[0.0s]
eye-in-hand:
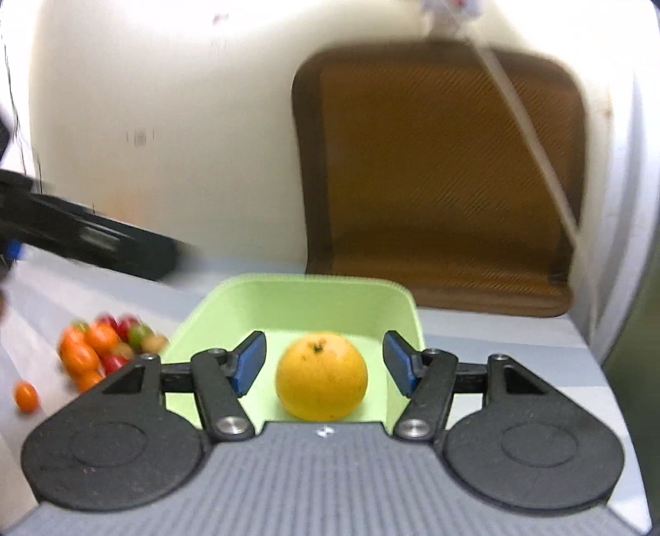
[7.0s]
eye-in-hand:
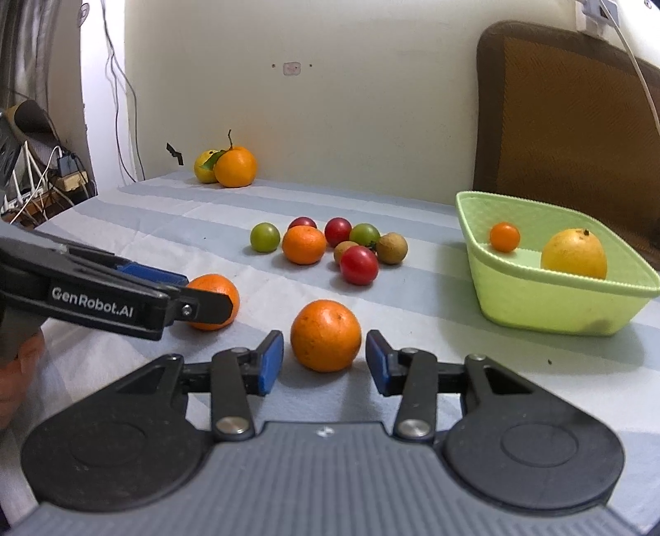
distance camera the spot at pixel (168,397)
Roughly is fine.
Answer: ~0.06 m.
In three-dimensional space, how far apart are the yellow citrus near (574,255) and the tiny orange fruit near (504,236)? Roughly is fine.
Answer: ~0.09 m.
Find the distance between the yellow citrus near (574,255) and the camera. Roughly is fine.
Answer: ~0.17 m.
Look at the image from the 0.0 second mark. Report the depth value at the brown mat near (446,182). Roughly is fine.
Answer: ~0.33 m.
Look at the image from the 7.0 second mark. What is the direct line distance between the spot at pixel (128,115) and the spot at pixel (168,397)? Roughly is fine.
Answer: ~0.94 m.
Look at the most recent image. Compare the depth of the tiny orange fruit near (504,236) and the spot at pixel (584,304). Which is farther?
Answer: The tiny orange fruit near (504,236).
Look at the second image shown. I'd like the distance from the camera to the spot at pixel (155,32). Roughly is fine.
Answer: ~0.53 m.
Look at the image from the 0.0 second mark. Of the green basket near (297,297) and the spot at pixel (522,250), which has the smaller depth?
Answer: The green basket near (297,297).
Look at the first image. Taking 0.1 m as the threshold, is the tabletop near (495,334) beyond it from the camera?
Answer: Yes.
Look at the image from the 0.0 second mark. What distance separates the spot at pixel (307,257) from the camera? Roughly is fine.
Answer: ~0.42 m.
